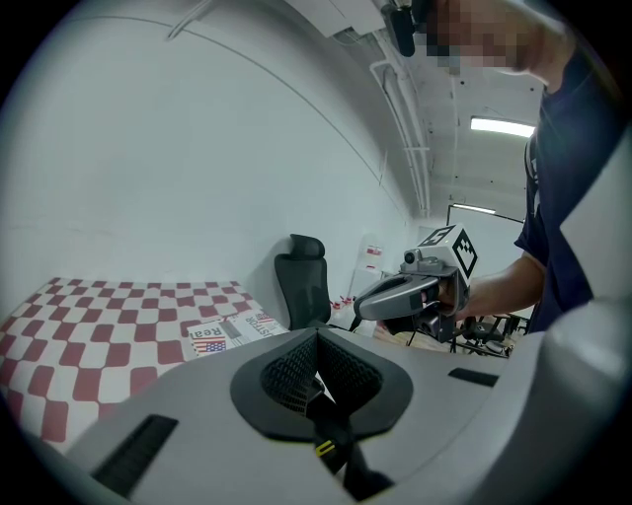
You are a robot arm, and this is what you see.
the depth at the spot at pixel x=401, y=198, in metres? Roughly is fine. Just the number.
2.95
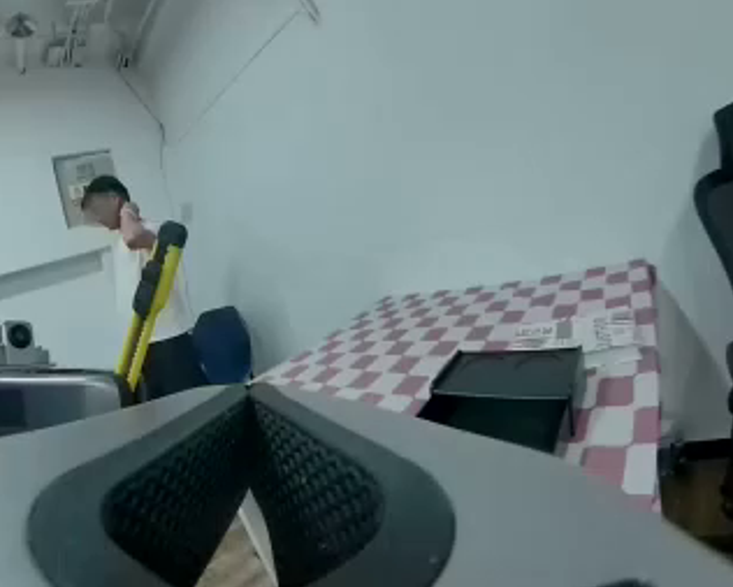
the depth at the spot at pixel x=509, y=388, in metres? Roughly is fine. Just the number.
0.62
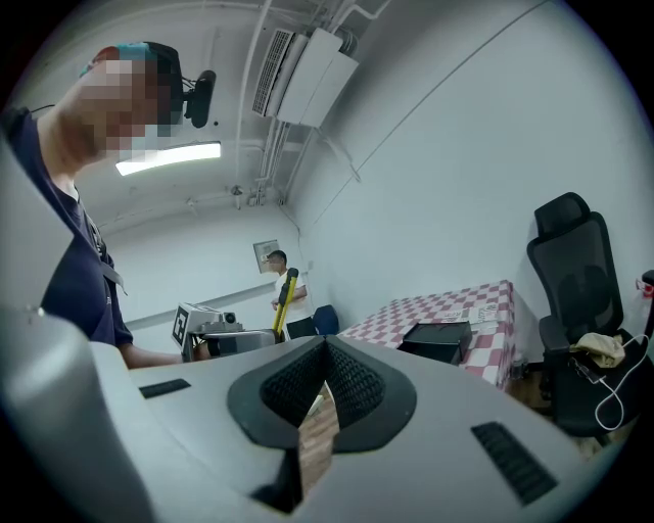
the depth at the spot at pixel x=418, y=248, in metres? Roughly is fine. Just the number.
1.17
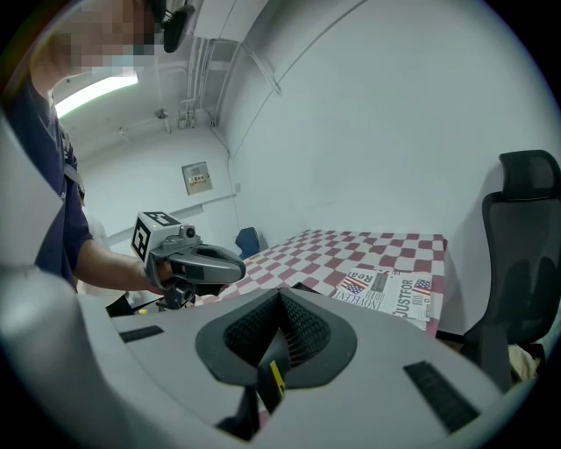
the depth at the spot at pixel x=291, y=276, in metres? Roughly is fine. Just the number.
0.57
